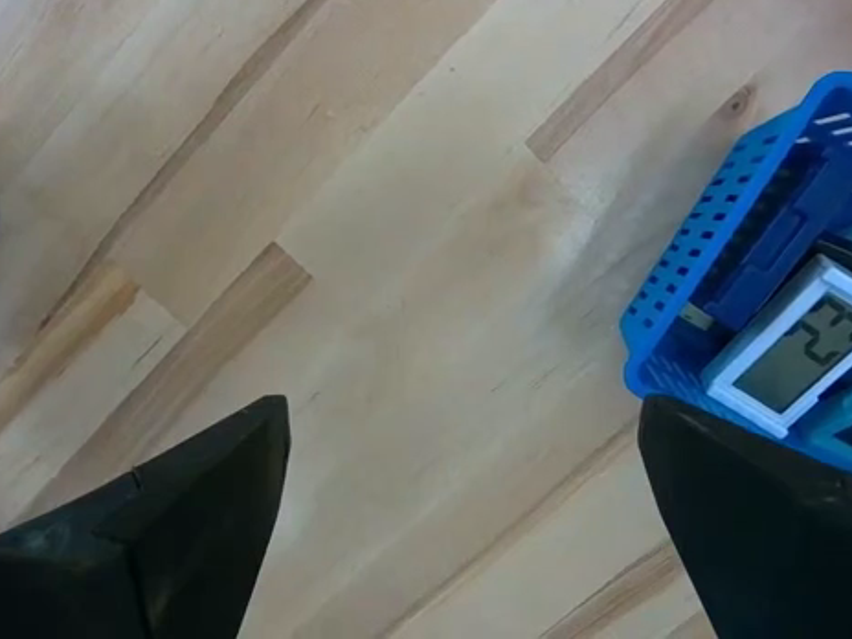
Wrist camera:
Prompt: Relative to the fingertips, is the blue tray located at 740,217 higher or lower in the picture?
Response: higher

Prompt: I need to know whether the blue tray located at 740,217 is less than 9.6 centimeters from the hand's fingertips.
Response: nope

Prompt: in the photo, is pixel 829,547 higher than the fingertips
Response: nope

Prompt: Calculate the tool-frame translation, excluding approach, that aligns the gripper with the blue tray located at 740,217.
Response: right 9.0 centimeters, up 2.1 centimeters

